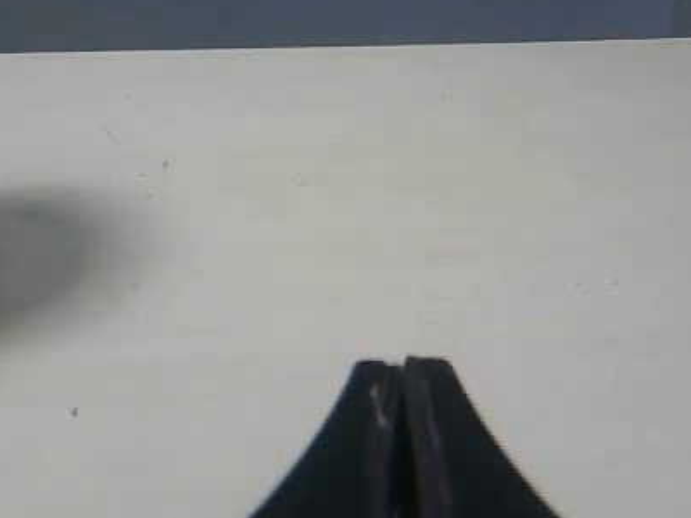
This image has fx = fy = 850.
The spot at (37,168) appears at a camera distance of 527 millimeters.
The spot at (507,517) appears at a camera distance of 79 millimeters.
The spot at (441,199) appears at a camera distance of 495 millimeters.
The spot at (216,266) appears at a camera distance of 446 millimeters.
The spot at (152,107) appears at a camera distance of 591 millimeters.
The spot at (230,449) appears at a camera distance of 350 millimeters.
